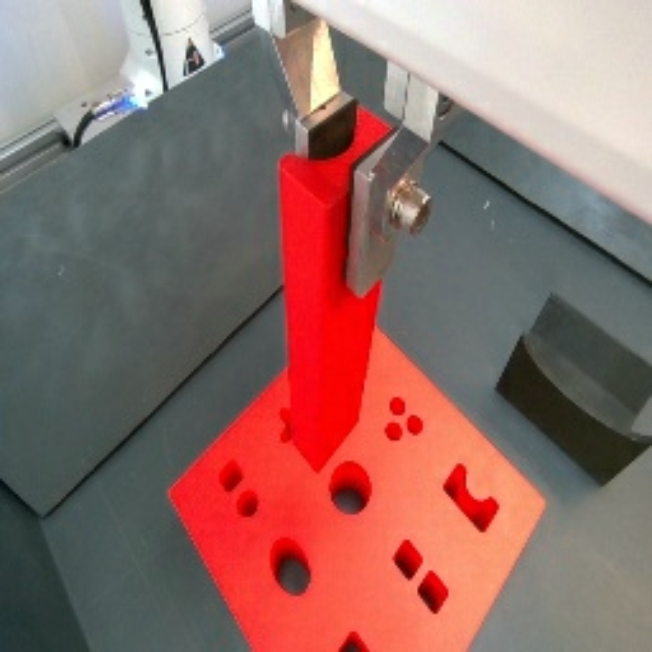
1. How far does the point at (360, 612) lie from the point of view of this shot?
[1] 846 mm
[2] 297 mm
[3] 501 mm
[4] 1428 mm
2
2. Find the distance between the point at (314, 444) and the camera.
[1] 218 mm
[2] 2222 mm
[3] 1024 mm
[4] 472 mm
1
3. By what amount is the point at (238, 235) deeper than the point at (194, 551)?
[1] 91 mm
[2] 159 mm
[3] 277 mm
1
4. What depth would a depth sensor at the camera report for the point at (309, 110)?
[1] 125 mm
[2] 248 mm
1
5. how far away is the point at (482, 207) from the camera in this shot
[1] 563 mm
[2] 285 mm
1
